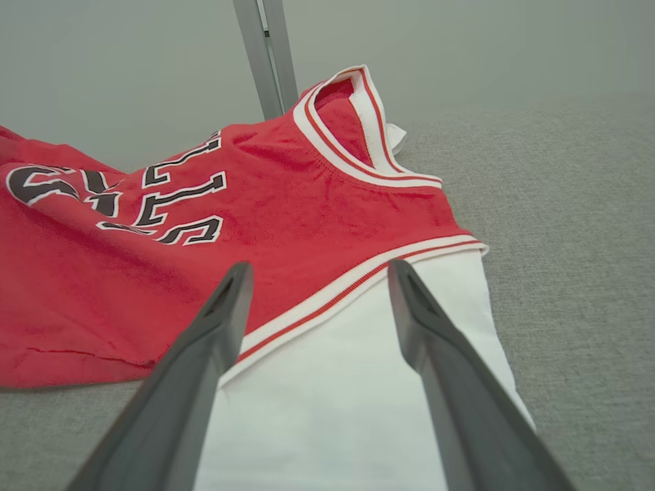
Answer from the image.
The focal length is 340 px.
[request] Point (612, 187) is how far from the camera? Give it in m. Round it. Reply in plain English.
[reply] Point (612, 187) is at a depth of 0.23m.
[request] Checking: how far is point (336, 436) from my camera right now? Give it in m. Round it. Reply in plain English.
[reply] The photo places point (336, 436) at a depth of 0.14m.
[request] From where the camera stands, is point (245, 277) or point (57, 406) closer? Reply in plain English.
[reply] Of point (245, 277) and point (57, 406), the lower depth value goes to point (245, 277).
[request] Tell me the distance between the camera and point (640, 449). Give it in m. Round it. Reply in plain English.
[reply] The photo places point (640, 449) at a depth of 0.13m.
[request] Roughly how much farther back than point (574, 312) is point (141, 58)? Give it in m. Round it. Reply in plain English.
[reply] Taking point (574, 312) as the reference, point (141, 58) is farther away by 0.42m.
